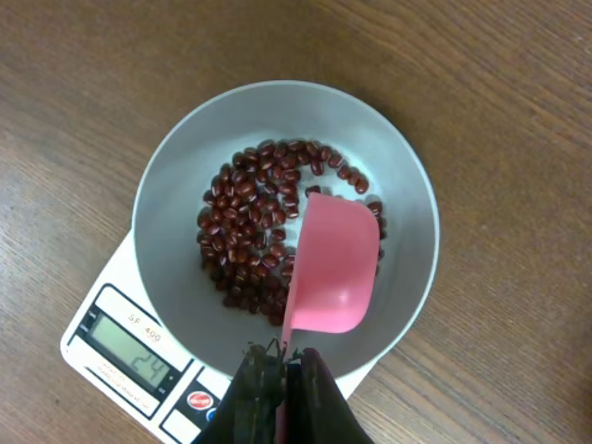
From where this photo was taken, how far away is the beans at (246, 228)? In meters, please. 0.195 m.
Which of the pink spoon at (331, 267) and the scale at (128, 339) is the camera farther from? The scale.
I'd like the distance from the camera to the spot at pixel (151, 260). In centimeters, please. 16.5 cm.
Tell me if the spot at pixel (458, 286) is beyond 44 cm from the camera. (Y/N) N.
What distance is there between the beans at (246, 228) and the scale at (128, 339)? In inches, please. 4.1 in.
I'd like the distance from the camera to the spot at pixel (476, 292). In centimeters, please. 23.1 cm.
